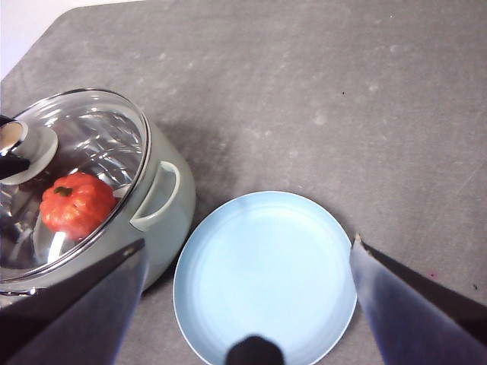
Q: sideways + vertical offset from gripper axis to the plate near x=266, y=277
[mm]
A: right 20 mm, down 166 mm
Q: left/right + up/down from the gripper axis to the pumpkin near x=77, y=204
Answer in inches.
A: left 7.4 in, down 3.4 in
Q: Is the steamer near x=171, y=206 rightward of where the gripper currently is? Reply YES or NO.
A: NO
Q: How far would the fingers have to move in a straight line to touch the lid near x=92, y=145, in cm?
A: 38.9 cm
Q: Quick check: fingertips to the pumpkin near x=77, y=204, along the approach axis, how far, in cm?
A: 22.8 cm
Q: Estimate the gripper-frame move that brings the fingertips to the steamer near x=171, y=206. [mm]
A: left 73 mm, down 67 mm, forward 179 mm
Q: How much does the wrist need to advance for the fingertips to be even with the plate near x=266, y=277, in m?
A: 0.201 m
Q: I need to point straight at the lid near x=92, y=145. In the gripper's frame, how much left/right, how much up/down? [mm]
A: left 207 mm, down 48 mm
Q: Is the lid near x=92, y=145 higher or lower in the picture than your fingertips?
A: higher
